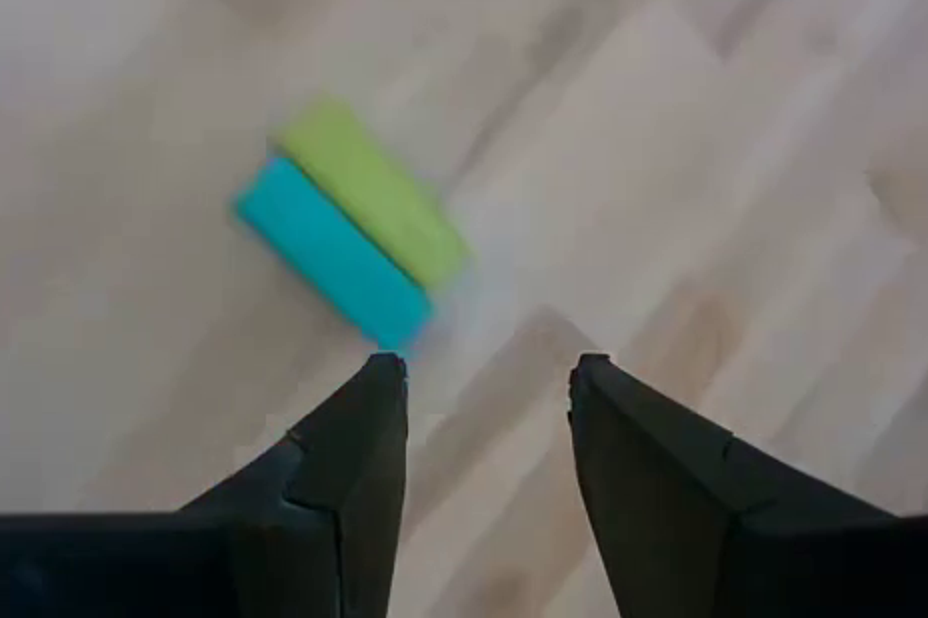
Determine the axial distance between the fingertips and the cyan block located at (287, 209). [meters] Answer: Approximately 0.114 meters.
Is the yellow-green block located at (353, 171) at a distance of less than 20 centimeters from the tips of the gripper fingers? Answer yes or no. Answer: yes
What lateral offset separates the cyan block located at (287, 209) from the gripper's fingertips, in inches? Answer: Looks like 2.3 inches left.
